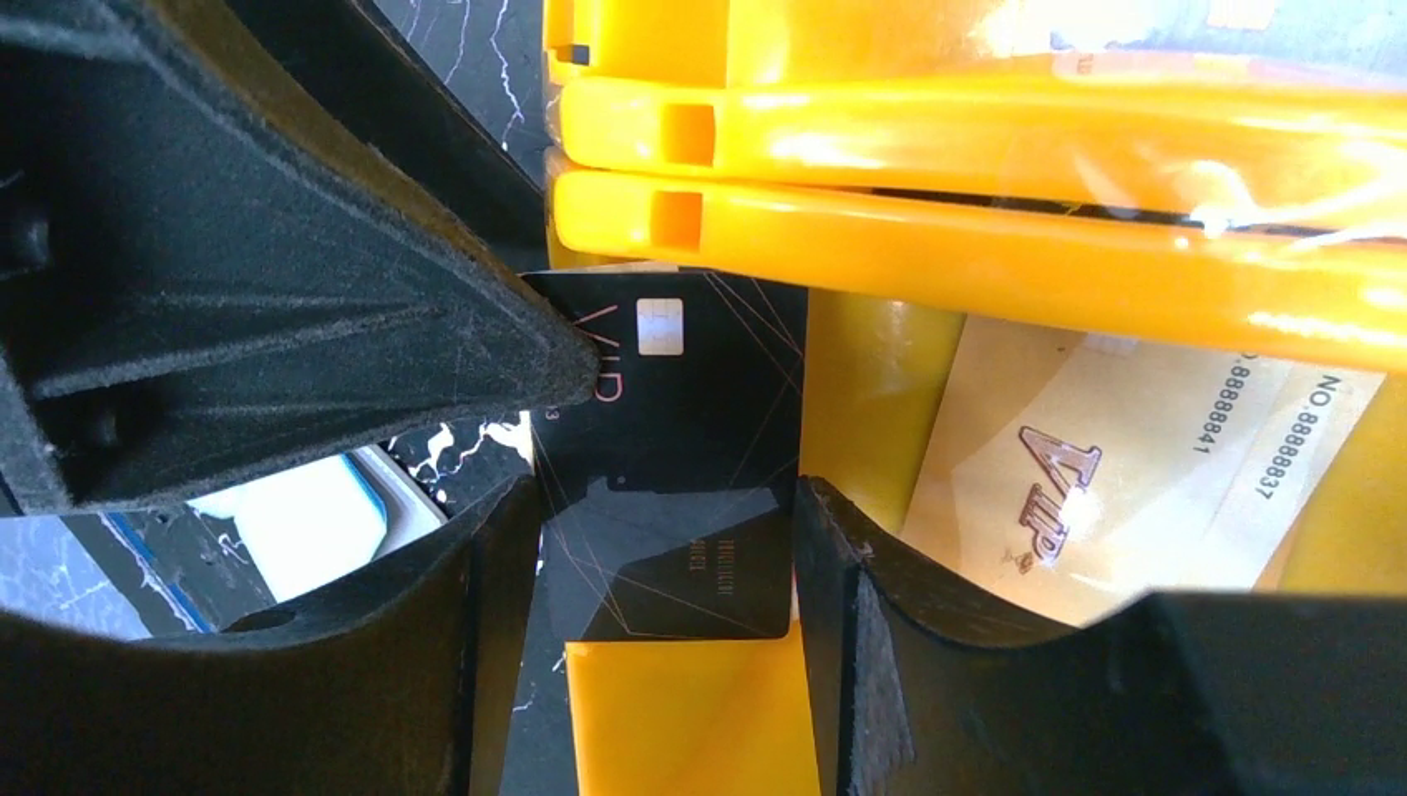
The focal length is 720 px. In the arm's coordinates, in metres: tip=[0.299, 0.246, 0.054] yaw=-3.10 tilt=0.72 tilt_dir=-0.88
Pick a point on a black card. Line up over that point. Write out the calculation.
Black card: pixel (666, 460)
Where the gripper would land: (666, 490)
Offset right in the image: about 0.004 m
Offset up in the image: about 0.011 m
Image right, in the arm's axes = (cos(yaw), sin(yaw)) = (cos(-3.10), sin(-3.10)) = (-0.999, -0.042)
Image up, in the arm's axes = (-sin(yaw), cos(yaw)) = (0.042, -0.999)
Move = offset right * image right + offset up * image up = 0.004 * (-0.999, -0.042) + 0.011 * (0.042, -0.999) = (-0.004, -0.011) m
Goal = tip + move = (0.299, 0.246) + (-0.004, -0.011) = (0.295, 0.235) m
Distance to move = sqrt((-0.004)^2 + (-0.011)^2) = 0.012 m
Already lined up (within 0.02 m)? 0.012 < 0.02, so yes
